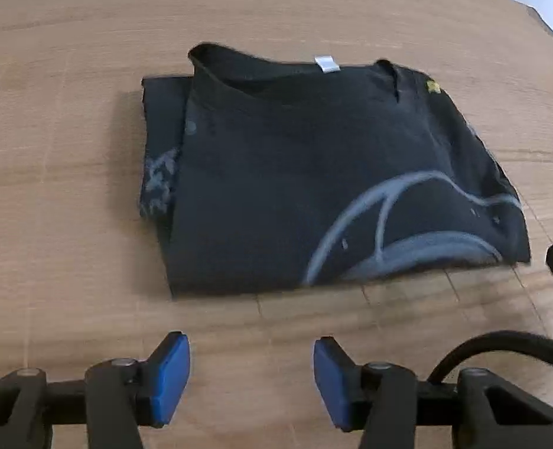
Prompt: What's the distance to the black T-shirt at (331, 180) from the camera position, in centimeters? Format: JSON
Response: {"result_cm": 24.7}

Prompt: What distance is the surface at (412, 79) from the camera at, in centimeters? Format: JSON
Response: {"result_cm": 34.5}

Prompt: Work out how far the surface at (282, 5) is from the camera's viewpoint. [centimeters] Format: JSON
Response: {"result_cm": 49.8}

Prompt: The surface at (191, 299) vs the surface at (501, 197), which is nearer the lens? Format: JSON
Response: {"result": "surface at (191, 299)"}

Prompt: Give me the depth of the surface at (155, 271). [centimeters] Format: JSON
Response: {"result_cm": 23.6}

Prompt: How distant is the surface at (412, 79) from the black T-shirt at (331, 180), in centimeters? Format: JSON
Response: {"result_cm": 16.1}

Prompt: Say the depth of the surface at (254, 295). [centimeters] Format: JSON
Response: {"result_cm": 23.5}

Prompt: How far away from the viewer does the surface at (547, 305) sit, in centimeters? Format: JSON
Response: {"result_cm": 26.8}

